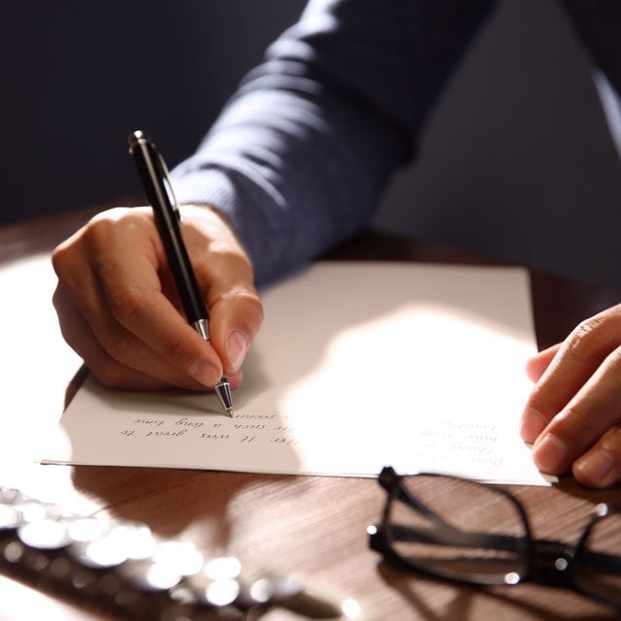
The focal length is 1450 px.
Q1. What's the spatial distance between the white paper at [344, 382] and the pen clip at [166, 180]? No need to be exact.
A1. Roughly 12cm.

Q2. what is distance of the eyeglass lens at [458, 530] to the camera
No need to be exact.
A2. That's 53cm.

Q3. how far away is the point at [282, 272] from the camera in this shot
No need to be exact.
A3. It's 79cm away.

